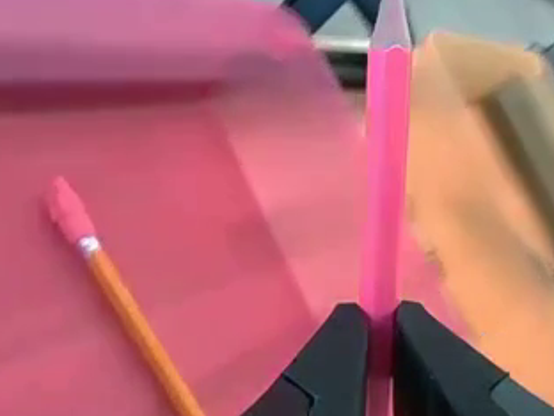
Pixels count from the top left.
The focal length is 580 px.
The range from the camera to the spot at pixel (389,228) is 94 mm.
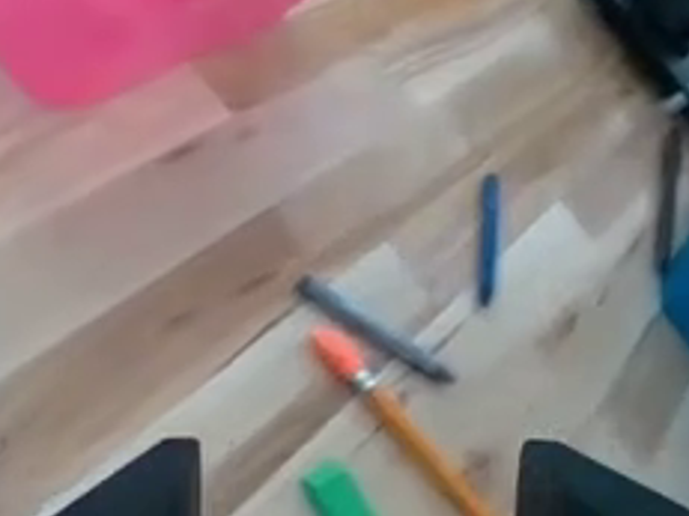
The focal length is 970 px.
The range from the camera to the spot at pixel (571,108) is 641 mm.
